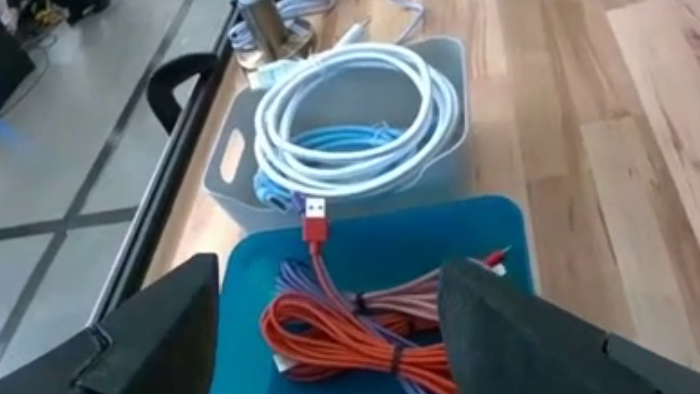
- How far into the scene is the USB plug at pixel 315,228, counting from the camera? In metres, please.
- 0.377 metres.
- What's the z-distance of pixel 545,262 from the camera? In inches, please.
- 15.9 inches.
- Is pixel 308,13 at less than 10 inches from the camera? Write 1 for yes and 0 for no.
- 0
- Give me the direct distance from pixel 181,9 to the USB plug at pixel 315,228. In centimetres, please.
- 360.4 centimetres.
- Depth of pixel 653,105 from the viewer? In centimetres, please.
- 47.1 centimetres.
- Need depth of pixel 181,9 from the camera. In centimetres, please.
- 360.6 centimetres.
